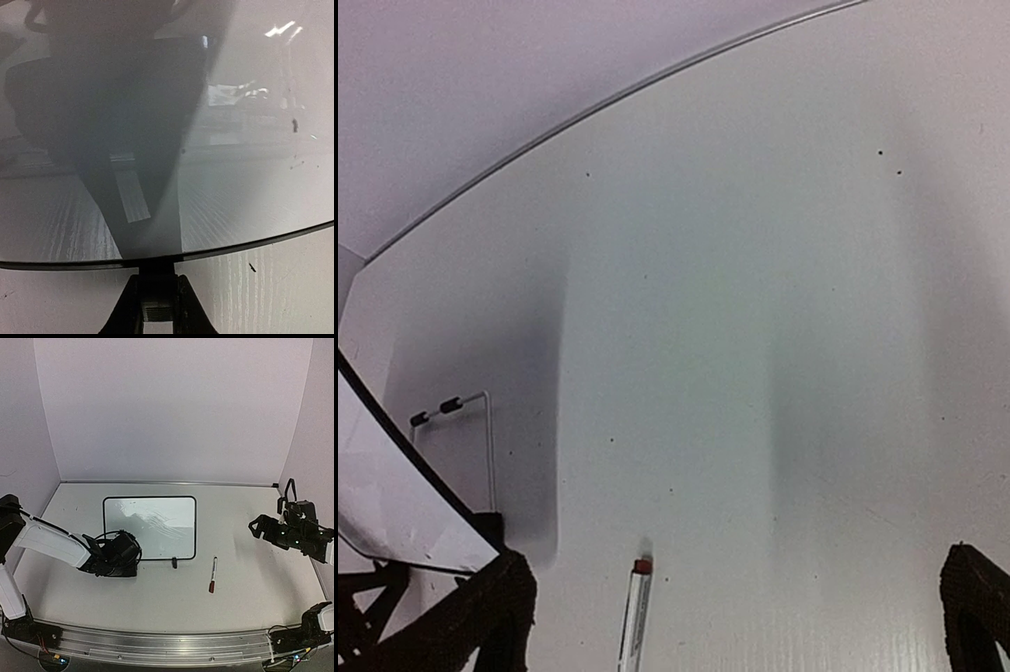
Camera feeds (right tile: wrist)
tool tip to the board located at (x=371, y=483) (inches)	12
